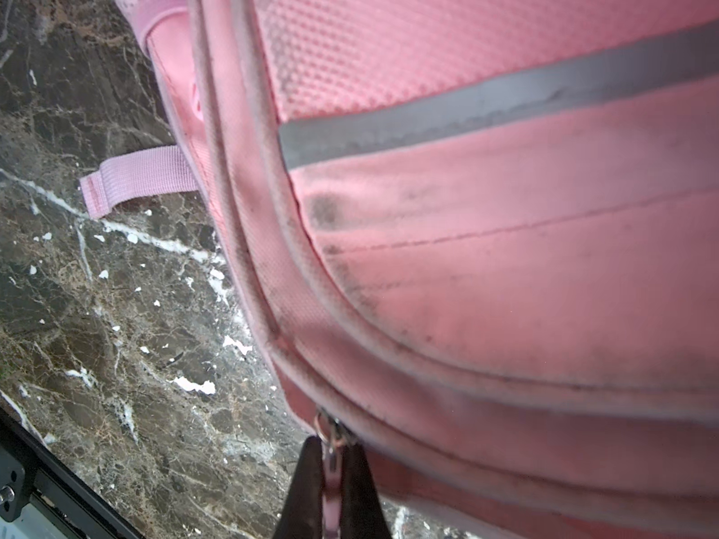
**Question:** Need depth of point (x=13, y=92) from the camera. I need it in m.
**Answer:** 0.184m

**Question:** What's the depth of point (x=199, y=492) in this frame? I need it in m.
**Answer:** 0.196m

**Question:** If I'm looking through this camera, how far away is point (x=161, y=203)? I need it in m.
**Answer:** 0.174m

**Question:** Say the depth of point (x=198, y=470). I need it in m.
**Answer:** 0.194m

